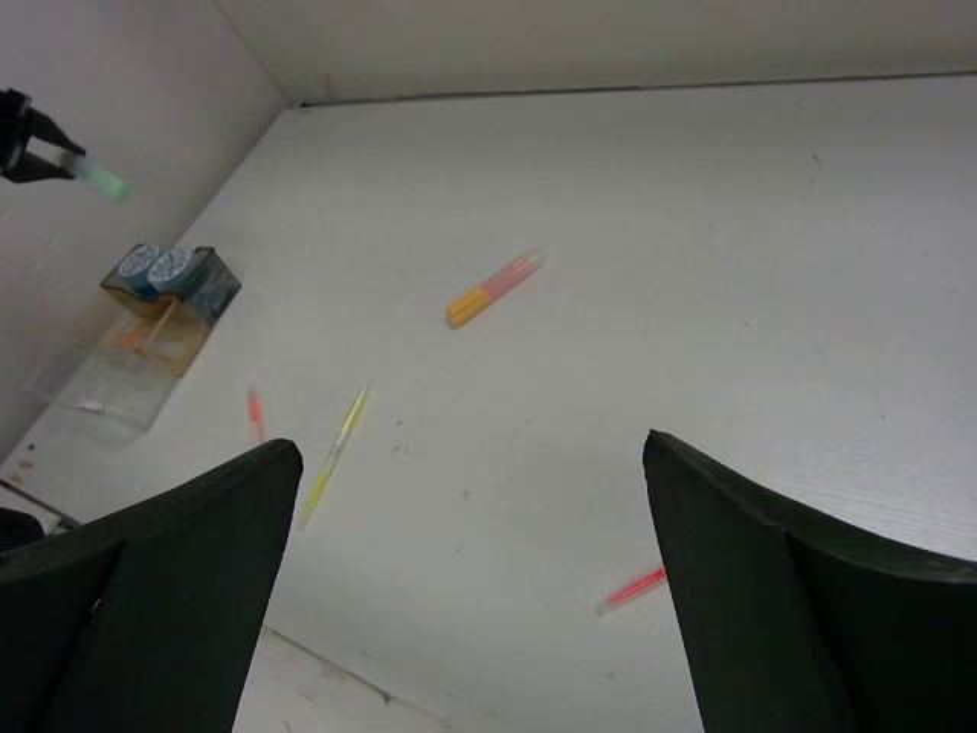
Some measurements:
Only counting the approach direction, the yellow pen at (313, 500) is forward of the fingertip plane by 186 mm.
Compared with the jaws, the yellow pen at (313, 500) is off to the left.
